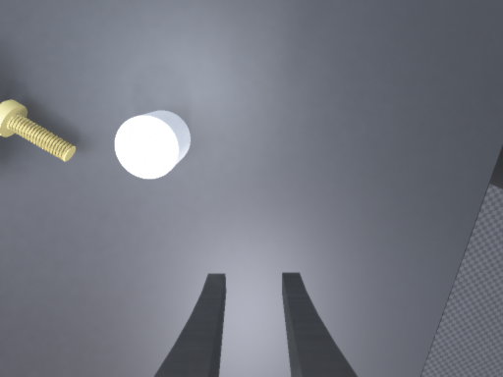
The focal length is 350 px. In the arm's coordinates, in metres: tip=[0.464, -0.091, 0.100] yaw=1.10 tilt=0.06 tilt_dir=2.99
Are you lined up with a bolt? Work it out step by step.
Bolt: pixel (31, 132)
Spot straight below the gripper: (255, 200)
Error right in the picture ≈ -0.115 m
Error up in the picture ≈ 0.043 m
Picture right, in the arm's axes = (cos(yaw), sin(yaw)) = (cos(1.10), sin(1.10)) = (0.454, 0.891)
Picture up, in the arm's axes = (-sin(yaw), cos(yaw)) = (-0.891, 0.454)
Move = error right · picture right + error up · picture up = -0.115 · (0.454, 0.891) + 0.043 · (-0.891, 0.454) = (-0.091, -0.083) m
Goal = tip + move = (0.464, -0.091) + (-0.091, -0.083) = (0.373, -0.174) m
Distance to move = √((-0.091)² + (-0.083)²) = 0.123 m
Lined up (within 0.02 m)? 0.123 ≥ 0.02, so no
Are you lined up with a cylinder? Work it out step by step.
Cylinder: pixel (152, 143)
Spot straight below the gripper: (255, 200)
Error right in the picture ≈ -0.048 m
Error up in the picture ≈ 0.039 m
Picture right, in the arm's axes = (cos(yaw), sin(yaw)) = (cos(1.10), sin(1.10)) = (0.454, 0.891)
Picture up, in the arm's axes = (-sin(yaw), cos(yaw)) = (-0.891, 0.454)
Move = error right · picture right + error up · picture up = -0.048 · (0.454, 0.891) + 0.039 · (-0.891, 0.454) = (-0.057, -0.025) m
Goal = tip + move = (0.464, -0.091) + (-0.057, -0.025) = (0.407, -0.116) m
Distance to move = √((-0.057)² + (-0.025)²) = 0.062 m
Lined up (within 0.02 m)? 0.062 ≥ 0.02, so no
